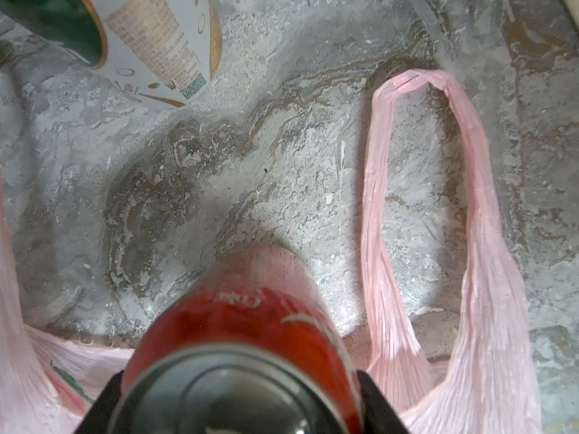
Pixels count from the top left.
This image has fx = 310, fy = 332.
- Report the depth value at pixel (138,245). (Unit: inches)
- 6.8 inches
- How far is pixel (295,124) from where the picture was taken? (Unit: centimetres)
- 17.5 centimetres
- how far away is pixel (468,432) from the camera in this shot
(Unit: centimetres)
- 16.4 centimetres
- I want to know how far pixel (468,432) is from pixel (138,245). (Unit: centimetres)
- 19.5 centimetres
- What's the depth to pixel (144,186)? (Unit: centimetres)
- 17.2 centimetres
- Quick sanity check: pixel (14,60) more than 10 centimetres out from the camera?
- Yep
